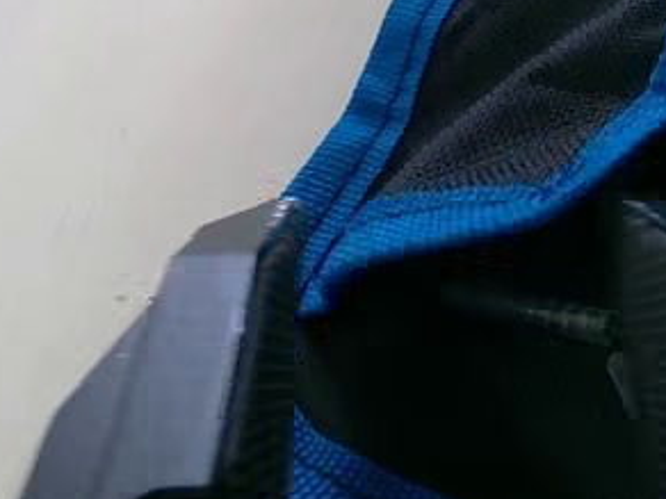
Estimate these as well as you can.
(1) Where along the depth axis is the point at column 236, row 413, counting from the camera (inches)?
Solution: 2.5
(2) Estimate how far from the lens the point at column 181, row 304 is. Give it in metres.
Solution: 0.073
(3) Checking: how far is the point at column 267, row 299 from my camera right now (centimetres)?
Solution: 7.4
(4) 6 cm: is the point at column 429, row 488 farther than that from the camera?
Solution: Yes.
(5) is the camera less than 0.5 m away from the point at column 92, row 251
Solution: Yes.
